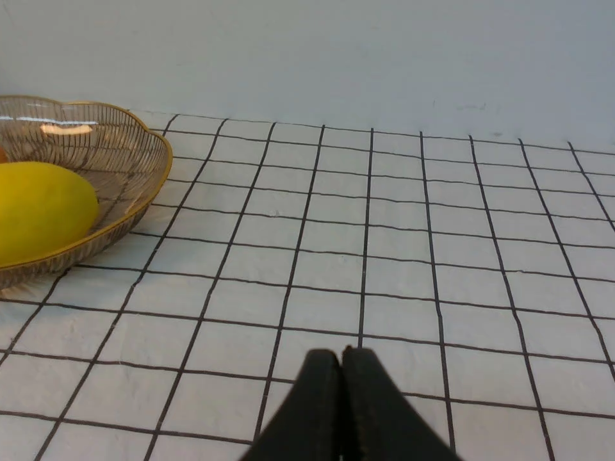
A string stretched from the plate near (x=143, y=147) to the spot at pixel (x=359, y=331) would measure 24.7 cm.
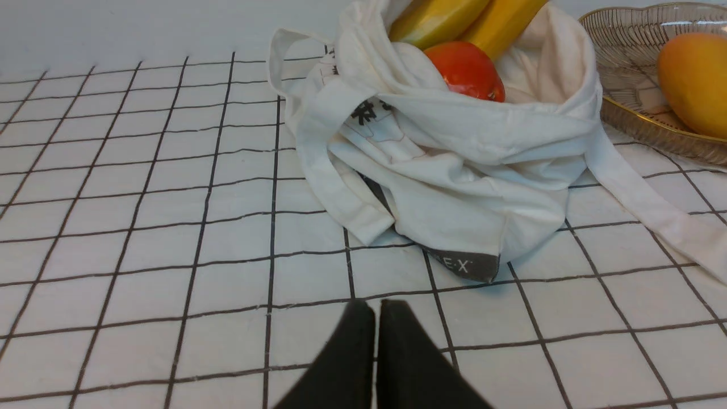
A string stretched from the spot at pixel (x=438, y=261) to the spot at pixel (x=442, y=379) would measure 22.2 cm.
